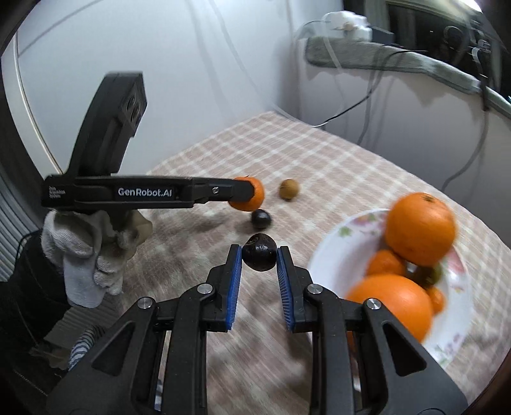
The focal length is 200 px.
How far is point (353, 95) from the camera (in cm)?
39.0
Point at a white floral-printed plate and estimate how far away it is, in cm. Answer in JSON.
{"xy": [357, 223], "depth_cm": 17.4}
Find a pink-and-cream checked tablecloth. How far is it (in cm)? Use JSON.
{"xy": [319, 166], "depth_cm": 28.8}
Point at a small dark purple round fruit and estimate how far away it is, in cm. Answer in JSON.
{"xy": [259, 252], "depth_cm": 12.4}
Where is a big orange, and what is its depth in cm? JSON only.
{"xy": [419, 228], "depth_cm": 10.8}
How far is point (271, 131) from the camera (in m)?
0.391
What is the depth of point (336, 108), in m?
0.453
